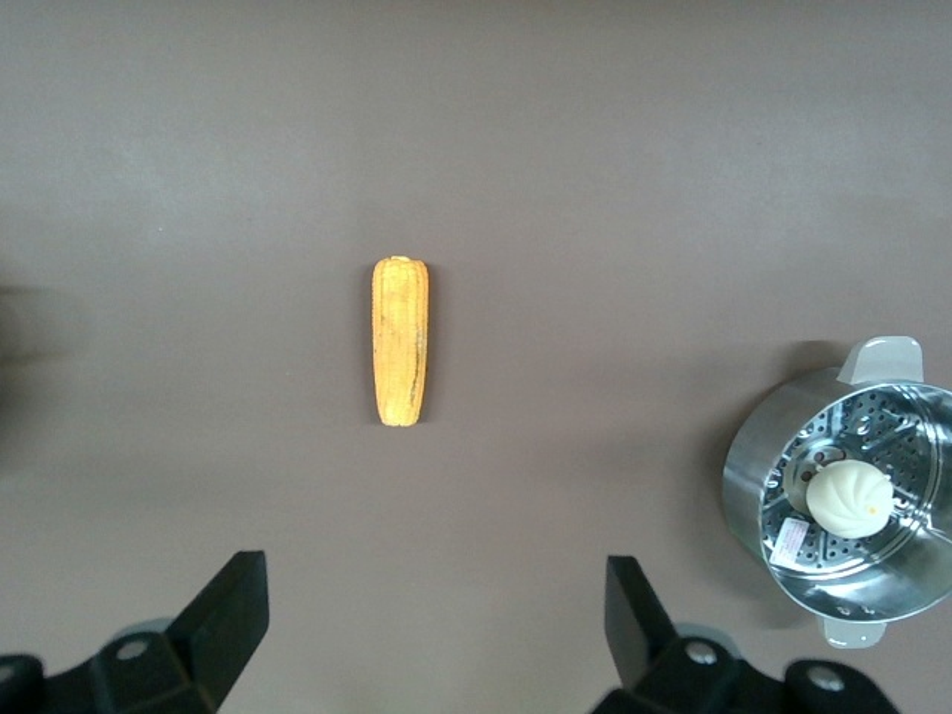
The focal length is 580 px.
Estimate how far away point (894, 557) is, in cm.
60.6
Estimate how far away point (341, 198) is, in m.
0.529
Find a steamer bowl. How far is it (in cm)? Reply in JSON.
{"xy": [751, 478], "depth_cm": 54.4}
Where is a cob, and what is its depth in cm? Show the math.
Position in the image: (397, 339)
Opposite edges: (400, 256), (400, 426)
Size in pixels = 426 − 256 = 170 px
Real size ≈ 15.4 cm
Distance = focal length × real size / size in pixels = 580 × 15.4 / 170 = 52.5 cm
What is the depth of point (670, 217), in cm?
54.8
